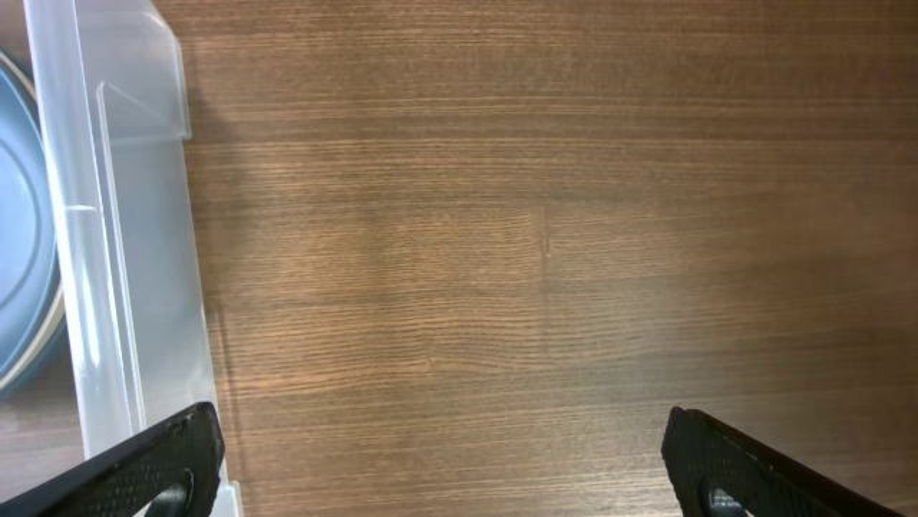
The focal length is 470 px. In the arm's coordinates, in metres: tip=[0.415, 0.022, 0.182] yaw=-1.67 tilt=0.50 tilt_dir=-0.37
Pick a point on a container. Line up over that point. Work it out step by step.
Container: pixel (106, 52)
Spot straight below the gripper: (410, 329)
Gap right in the image ~ -0.117 m
Gap up in the image ~ 0.111 m
Image right, in the arm's axes = (cos(yaw), sin(yaw)) = (cos(-1.67), sin(-1.67)) = (-0.099, -0.995)
Image up, in the arm's axes = (-sin(yaw), cos(yaw)) = (0.995, -0.099)
Move = gap right * image right + gap up * image up = -0.117 * (-0.099, -0.995) + 0.111 * (0.995, -0.099) = (0.122, 0.105) m
New position = tip + move = (0.415, 0.022) + (0.122, 0.105) = (0.537, 0.127) m
Distance to move = sqrt(0.122**2 + 0.105**2) = 0.161 m
Lined up already (within 0.02 m)? 0.161 >= 0.02, so no
